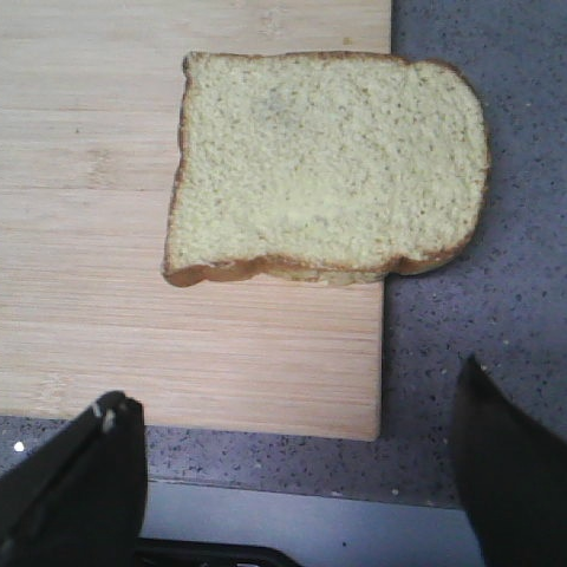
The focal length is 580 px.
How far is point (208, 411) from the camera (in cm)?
25.3
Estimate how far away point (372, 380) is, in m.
0.249
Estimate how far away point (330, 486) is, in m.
0.253
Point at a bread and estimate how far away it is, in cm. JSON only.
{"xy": [334, 165], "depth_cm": 26.4}
